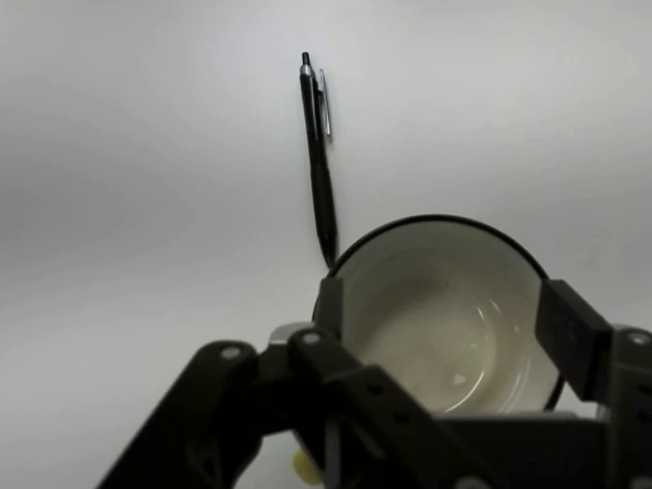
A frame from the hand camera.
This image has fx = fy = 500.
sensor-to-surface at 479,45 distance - 0.31 meters
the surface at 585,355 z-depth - 0.13 meters
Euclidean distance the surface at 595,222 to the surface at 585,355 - 0.17 meters
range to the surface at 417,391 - 0.25 meters
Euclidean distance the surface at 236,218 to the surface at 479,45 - 0.19 meters
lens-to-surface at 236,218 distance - 0.29 meters
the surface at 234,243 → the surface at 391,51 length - 0.15 meters
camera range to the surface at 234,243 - 0.29 meters
